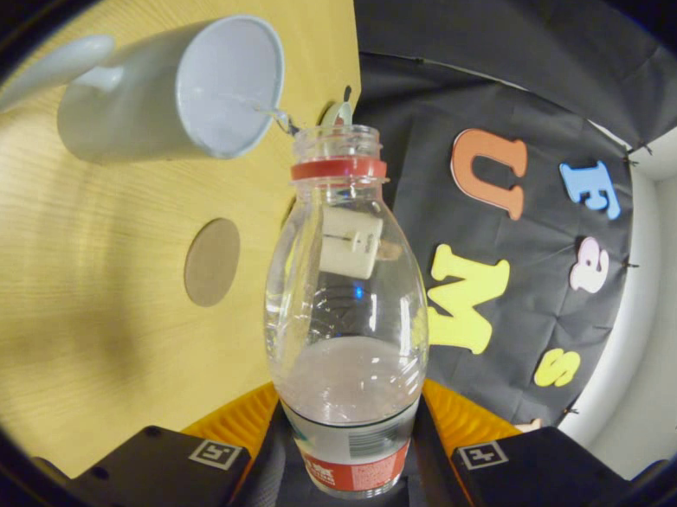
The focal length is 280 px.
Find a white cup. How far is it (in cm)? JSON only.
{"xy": [167, 96], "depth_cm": 5.2}
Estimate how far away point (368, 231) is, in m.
0.089
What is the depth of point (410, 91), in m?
0.764
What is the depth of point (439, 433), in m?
0.085
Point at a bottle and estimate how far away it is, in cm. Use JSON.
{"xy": [344, 286], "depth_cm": 8.8}
